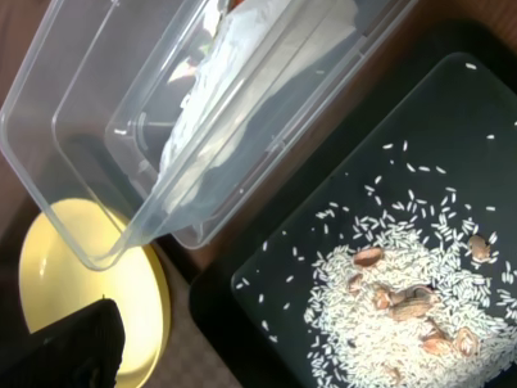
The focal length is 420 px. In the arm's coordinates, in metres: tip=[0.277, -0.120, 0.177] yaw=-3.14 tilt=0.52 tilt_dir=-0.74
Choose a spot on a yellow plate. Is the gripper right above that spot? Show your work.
Yellow plate: at (62, 285)
Spot straight below the gripper: (435, 218)
Gap right in the picture ≈ -0.357 m
Gap up in the picture ≈ -0.094 m
Picture right, in the arm's axes = (cos(yaw), sin(yaw)) = (cos(-3.14), sin(-3.14)) = (-1.000, -0.002)
Picture up, in the arm's axes = (-sin(yaw), cos(yaw)) = (0.002, -1.000)
Move = gap right * picture right + gap up * picture up = -0.357 * (-1.000, -0.002) + (-0.094) * (0.002, -1.000) = (0.357, 0.095) m
New position = tip + move = (0.277, -0.120) + (0.357, 0.095) = (0.634, -0.025) m
Distance to move = sqrt(0.357^2 + 0.095^2) = 0.369 m
Lined up (within 0.02 m)? 0.369 >= 0.02, so no
